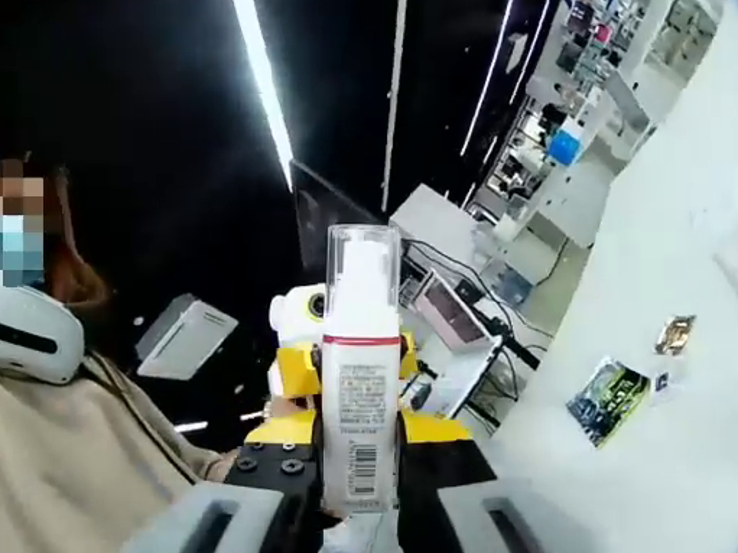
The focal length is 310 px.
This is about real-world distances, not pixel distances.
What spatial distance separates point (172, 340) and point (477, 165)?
588.4 cm

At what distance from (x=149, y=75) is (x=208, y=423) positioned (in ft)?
14.913

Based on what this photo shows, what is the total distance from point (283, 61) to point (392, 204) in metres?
3.393

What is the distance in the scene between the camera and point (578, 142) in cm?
210.5

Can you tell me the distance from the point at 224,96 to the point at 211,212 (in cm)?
94.9

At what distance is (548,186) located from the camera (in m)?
2.809

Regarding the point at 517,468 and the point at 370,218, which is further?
the point at 370,218

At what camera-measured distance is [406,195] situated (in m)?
5.082

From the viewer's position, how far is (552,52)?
342.5 cm

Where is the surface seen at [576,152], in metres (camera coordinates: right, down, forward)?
(1.853, -1.102, 2.067)

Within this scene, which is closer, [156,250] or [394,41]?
[156,250]

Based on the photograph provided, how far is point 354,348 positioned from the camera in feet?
0.338

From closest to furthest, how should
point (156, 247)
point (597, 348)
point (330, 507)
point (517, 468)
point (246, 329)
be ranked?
point (330, 507) → point (517, 468) → point (597, 348) → point (156, 247) → point (246, 329)

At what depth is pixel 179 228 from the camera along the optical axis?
2.002 metres

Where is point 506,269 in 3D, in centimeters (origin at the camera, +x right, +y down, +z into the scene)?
(189.5, -10.2, 390.0)

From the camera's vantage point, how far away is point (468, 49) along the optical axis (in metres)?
3.172

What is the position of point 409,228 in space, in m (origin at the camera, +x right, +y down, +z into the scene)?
(0.644, -0.759, 4.777)

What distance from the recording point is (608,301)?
0.503 metres

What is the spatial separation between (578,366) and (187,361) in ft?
10.470

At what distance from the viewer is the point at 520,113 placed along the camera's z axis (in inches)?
187.49

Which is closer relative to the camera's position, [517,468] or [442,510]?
[442,510]

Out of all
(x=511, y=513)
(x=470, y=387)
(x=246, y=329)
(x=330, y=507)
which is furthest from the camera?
(x=246, y=329)

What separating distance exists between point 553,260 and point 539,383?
3391 millimetres
